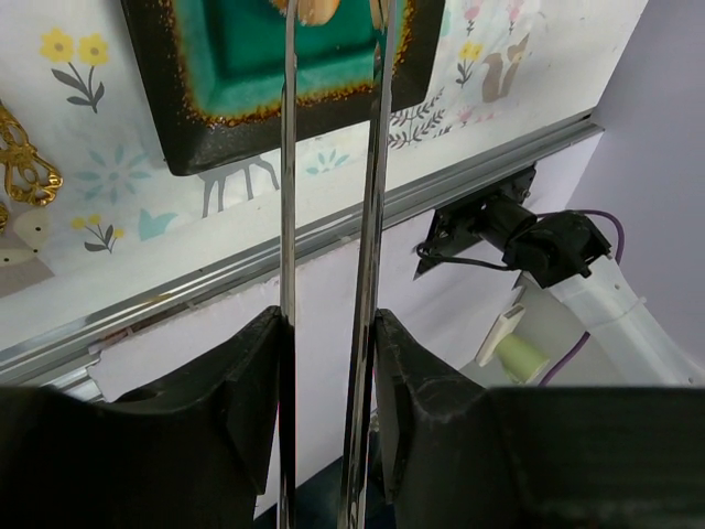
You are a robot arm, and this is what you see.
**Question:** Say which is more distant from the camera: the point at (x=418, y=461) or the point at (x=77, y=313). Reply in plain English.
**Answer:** The point at (x=77, y=313), it's more distant.

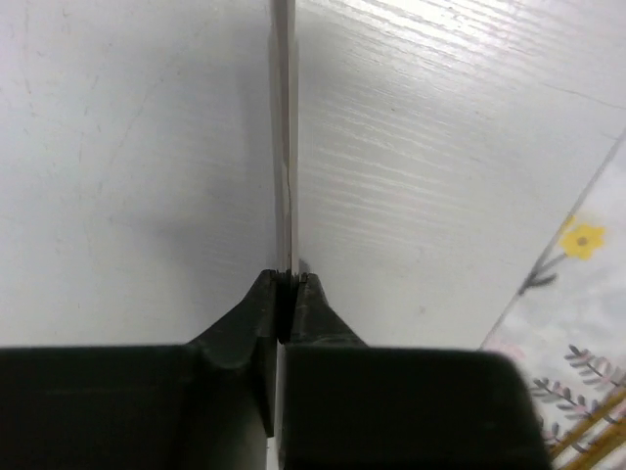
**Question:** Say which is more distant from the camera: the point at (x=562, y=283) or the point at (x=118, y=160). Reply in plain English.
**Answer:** The point at (x=562, y=283), it's more distant.

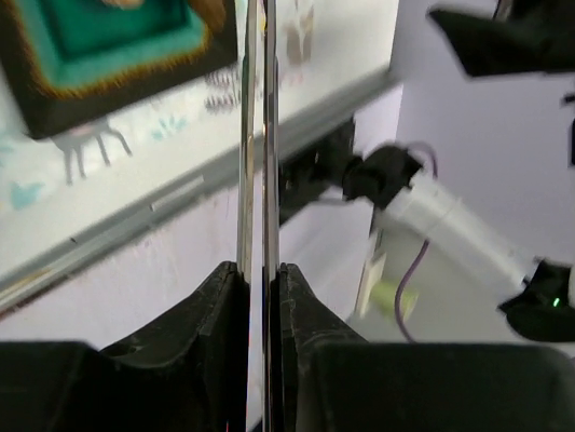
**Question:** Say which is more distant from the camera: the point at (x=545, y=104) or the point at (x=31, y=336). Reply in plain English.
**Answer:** The point at (x=545, y=104), it's more distant.

